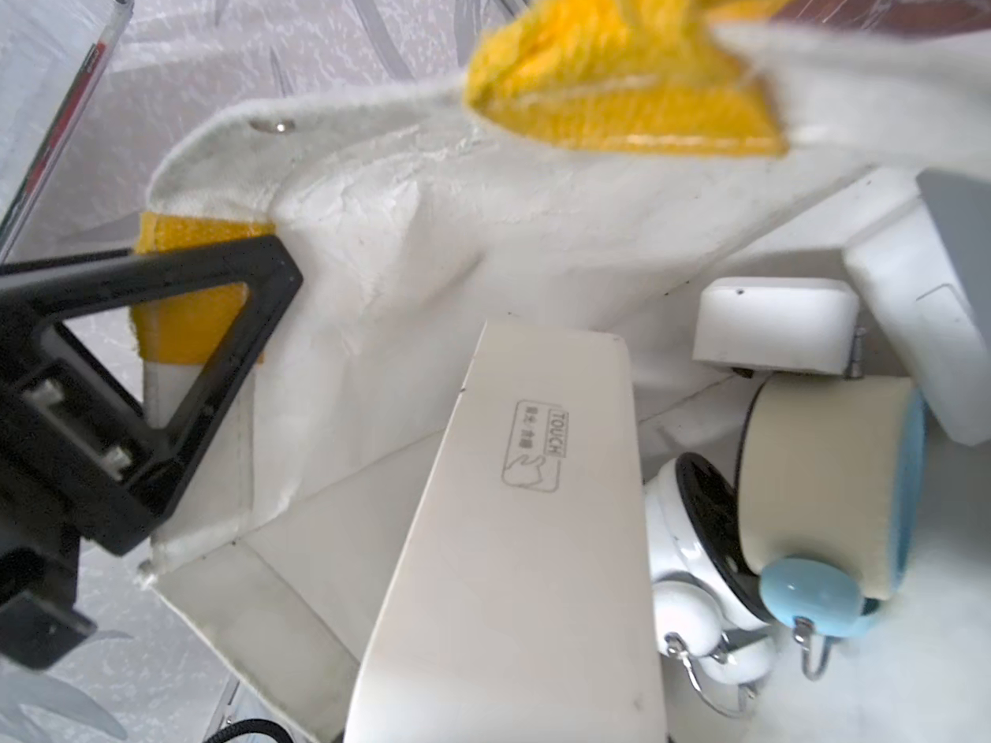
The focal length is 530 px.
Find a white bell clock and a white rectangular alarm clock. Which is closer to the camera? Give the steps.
White bell clock: at (688, 539), depth: about 22.0 cm
White rectangular alarm clock: at (517, 587), depth: about 8.9 cm
Comparison: 8.9 < 22.0
Closer: white rectangular alarm clock
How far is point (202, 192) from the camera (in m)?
0.14
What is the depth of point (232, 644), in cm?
16.4
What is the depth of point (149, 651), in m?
0.59
